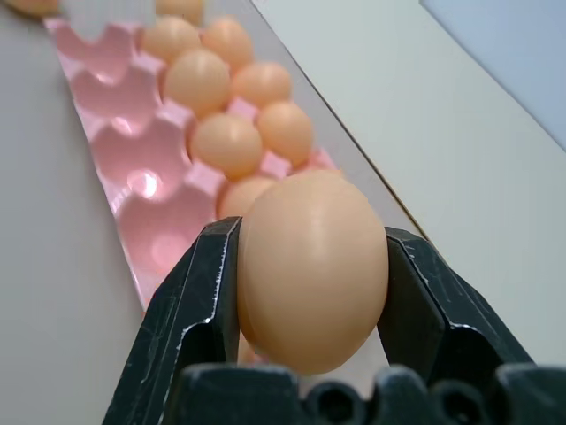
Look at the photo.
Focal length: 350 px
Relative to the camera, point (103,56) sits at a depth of 23.1cm.
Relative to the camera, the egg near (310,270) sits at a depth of 7.5cm.
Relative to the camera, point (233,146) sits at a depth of 18.4cm.
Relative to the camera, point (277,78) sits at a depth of 23.5cm.
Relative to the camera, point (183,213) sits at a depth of 17.5cm.
